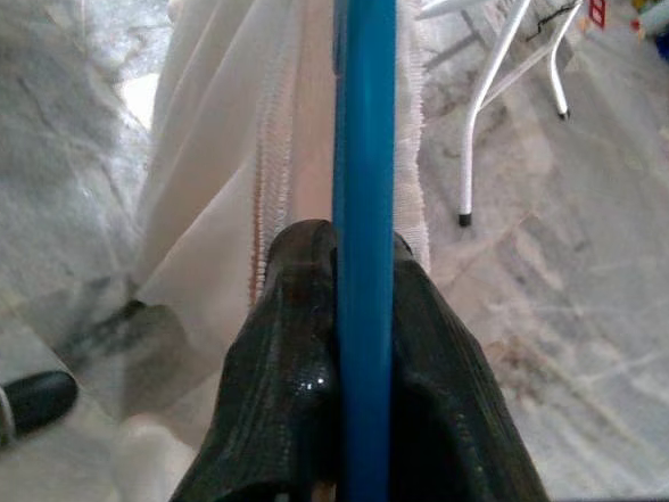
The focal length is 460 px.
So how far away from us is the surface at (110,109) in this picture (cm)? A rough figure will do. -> approx. 74 cm
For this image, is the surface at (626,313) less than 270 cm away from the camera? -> yes
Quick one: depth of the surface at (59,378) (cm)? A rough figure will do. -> approx. 61 cm
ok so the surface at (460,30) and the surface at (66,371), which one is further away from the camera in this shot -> the surface at (460,30)
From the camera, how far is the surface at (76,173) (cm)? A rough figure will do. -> approx. 69 cm
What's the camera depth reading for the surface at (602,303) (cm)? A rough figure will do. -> approx. 117 cm
